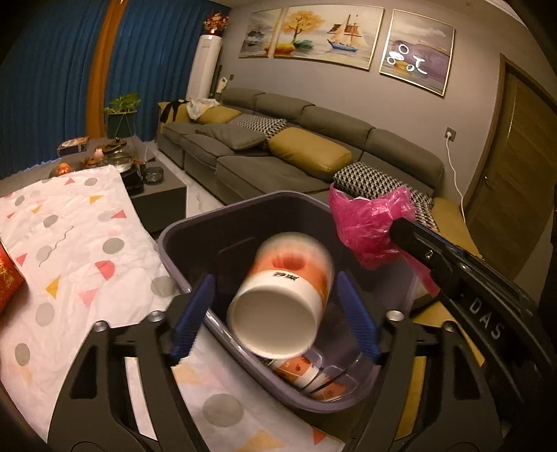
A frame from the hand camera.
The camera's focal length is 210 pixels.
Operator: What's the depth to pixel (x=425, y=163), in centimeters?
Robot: 122.0 cm
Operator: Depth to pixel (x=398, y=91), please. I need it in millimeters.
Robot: 1302 mm
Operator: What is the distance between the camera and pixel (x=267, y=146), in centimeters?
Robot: 171.4 cm
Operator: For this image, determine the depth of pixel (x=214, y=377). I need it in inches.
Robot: 5.3 in
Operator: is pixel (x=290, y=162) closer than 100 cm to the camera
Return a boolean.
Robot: false
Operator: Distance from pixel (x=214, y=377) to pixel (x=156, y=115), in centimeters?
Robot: 336.0 cm
